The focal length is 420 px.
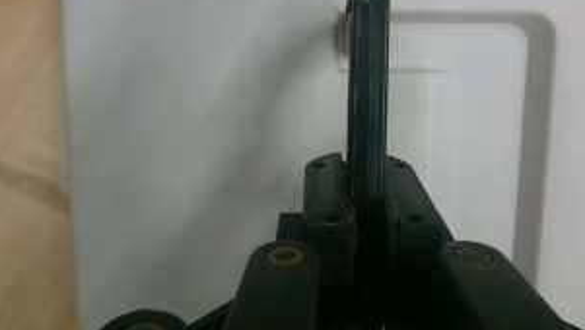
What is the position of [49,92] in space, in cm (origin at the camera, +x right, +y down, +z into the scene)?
(-9.1, -2.7, 16.4)

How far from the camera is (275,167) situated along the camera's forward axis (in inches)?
6.67

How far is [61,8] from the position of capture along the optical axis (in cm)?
16.3

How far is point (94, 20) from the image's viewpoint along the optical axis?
16.3 centimetres

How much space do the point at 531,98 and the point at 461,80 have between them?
31 millimetres

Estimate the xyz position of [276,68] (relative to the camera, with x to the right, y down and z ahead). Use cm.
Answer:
(-0.6, -3.8, 16.7)

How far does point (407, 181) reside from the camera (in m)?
0.097

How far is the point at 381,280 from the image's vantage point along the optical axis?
8.2 cm

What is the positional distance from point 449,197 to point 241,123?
0.090 metres

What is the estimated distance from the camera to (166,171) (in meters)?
0.167

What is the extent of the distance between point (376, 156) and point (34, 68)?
141mm

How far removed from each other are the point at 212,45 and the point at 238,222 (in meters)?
0.070

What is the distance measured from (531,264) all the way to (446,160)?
0.060 m

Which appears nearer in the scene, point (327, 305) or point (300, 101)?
point (327, 305)

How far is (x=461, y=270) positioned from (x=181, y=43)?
0.136 metres

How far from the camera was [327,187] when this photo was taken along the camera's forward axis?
0.096 m

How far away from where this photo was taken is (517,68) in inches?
6.62

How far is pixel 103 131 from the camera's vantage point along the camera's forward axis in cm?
16.5

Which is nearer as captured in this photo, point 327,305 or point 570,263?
point 327,305

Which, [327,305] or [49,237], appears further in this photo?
[49,237]

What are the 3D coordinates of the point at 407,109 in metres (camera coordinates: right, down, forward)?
(0.047, -0.022, 0.169)
